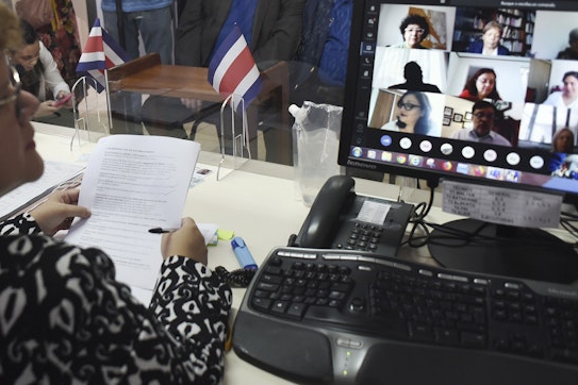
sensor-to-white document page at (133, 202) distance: 133 cm
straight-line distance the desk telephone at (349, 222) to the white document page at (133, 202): 36 cm
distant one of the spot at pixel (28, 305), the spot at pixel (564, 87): the spot at pixel (564, 87)
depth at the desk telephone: 133 cm
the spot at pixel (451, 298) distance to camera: 113 cm
